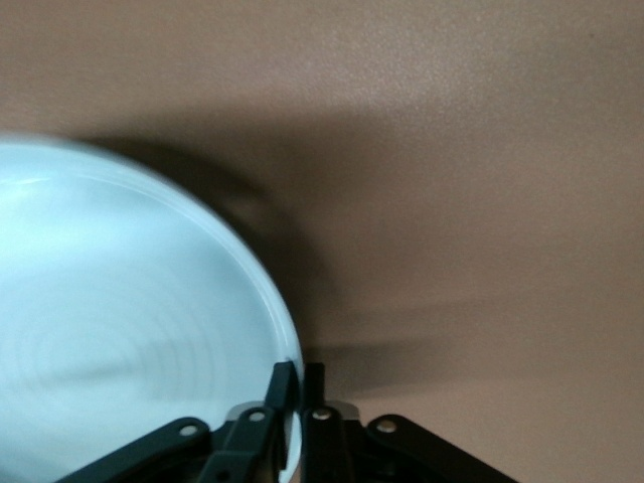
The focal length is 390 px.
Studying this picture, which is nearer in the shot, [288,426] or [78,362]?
[288,426]

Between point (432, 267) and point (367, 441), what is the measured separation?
2.66 inches

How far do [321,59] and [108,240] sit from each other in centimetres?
10.0

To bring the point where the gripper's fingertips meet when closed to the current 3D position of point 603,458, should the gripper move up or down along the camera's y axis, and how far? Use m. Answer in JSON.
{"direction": "down", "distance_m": 0.038}

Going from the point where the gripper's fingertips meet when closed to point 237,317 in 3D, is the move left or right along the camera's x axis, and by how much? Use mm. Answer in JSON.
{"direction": "left", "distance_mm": 23}

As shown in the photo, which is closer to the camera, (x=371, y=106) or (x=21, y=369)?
(x=371, y=106)

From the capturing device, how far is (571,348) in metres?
0.159

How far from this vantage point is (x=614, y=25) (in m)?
0.123

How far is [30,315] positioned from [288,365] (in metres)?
0.102

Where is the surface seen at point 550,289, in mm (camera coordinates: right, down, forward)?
(88, 18, 151)

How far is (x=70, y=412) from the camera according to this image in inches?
6.49

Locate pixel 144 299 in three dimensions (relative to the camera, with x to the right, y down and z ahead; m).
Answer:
(-0.070, 0.022, 0.150)

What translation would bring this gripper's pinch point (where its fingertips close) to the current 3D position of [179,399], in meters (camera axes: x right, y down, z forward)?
(-0.051, 0.007, 0.002)

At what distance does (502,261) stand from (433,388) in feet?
0.203

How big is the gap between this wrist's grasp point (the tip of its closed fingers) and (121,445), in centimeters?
8.5

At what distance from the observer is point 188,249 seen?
0.144 metres

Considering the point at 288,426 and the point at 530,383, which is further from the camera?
the point at 530,383

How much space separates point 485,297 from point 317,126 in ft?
0.301

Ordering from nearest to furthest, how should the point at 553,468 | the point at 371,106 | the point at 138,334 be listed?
the point at 371,106 < the point at 138,334 < the point at 553,468

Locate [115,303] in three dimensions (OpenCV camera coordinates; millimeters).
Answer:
(-81, 23, 150)

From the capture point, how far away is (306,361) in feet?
0.534

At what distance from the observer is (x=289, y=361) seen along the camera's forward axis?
154mm

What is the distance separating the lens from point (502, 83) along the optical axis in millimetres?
129

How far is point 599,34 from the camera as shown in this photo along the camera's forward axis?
0.124 metres

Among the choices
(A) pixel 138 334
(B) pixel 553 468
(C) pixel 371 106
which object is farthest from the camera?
(B) pixel 553 468

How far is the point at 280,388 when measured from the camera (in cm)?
13.7

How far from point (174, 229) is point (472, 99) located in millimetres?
114
